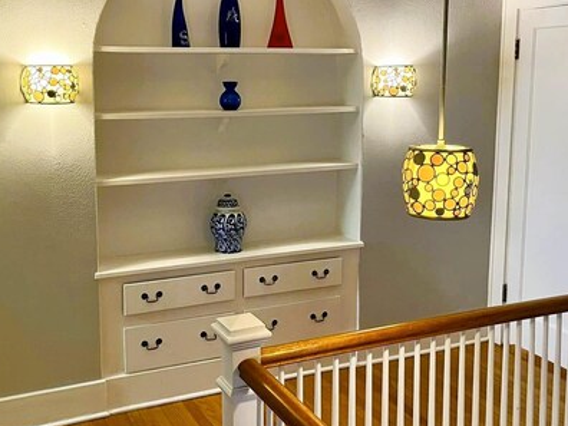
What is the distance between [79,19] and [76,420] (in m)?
1.87

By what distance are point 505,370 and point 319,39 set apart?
6.77ft

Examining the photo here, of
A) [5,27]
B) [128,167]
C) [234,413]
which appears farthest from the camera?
[128,167]

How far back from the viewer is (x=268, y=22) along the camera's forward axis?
3659 millimetres

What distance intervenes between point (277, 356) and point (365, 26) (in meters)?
2.19

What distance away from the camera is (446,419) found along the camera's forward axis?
2.43m

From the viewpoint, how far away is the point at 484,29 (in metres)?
3.99

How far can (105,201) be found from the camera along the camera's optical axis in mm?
3434

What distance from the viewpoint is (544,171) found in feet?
12.9

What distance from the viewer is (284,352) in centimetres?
204

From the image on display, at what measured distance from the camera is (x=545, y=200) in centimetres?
396

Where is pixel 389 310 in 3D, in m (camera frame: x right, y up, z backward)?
(0.60, -0.56, -4.03)

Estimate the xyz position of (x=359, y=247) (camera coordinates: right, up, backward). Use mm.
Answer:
(414, -188, -3856)

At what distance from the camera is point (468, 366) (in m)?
4.04

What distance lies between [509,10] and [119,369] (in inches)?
115

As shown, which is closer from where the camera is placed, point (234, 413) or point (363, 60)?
point (234, 413)

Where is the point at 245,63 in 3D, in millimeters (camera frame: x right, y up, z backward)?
(-203, 796, -3653)

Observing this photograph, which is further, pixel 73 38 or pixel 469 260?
pixel 469 260

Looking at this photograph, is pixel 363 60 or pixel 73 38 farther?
pixel 363 60

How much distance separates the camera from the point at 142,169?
350 cm

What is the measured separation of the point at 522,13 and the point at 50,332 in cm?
304

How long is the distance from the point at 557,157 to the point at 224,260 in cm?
191

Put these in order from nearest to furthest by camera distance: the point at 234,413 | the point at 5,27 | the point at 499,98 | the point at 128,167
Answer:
the point at 234,413
the point at 5,27
the point at 128,167
the point at 499,98
